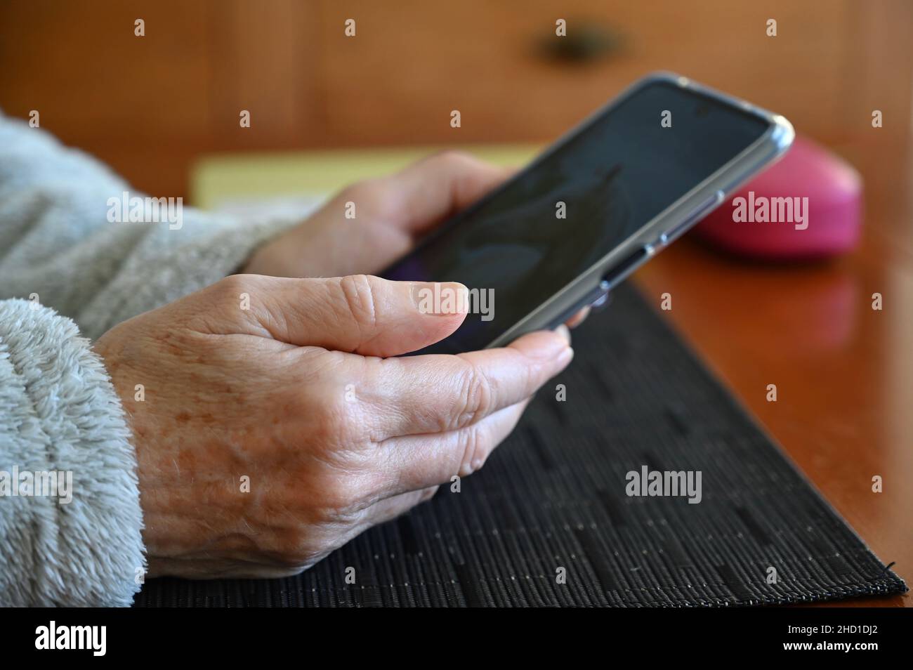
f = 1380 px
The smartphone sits 48.5 cm from the camera.
